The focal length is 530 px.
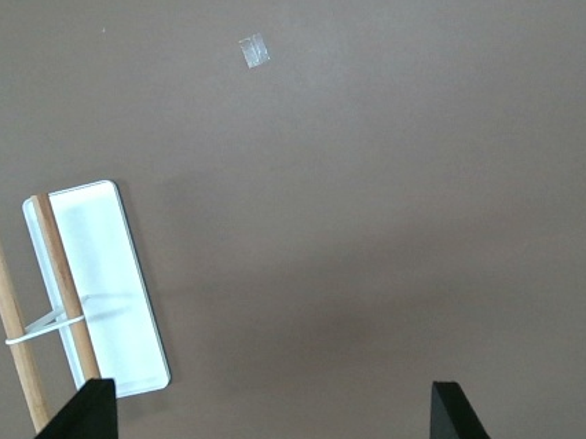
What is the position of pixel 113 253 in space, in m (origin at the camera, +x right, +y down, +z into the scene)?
(-0.196, 0.037, 0.592)

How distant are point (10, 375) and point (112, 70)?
1.202 feet

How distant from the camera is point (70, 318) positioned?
1.626 ft

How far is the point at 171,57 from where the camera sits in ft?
1.82

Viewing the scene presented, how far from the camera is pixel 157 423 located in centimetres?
62.3

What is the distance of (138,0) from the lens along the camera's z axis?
0.55 meters

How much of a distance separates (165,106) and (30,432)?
41.0cm

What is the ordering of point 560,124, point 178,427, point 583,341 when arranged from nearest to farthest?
1. point 560,124
2. point 583,341
3. point 178,427

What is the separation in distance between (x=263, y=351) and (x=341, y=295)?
0.11 meters

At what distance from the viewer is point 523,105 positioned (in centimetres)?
53.4

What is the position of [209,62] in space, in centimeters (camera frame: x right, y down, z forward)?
(-8.7, -16.5, 55.3)

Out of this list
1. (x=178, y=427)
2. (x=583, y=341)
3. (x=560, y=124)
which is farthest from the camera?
(x=178, y=427)

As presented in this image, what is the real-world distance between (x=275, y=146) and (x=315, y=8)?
147 mm

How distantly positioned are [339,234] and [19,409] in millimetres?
422

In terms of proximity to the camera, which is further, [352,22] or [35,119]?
[35,119]

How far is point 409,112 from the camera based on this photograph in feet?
1.78

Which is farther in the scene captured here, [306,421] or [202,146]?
[306,421]

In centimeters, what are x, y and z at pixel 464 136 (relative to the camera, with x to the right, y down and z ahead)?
(17.8, -8.6, 54.4)

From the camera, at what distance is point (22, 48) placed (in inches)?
22.29

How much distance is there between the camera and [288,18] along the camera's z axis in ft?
1.77

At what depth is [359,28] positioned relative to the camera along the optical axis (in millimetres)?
534

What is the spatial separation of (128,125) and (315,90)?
8.01 inches

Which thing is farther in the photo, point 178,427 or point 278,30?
point 178,427
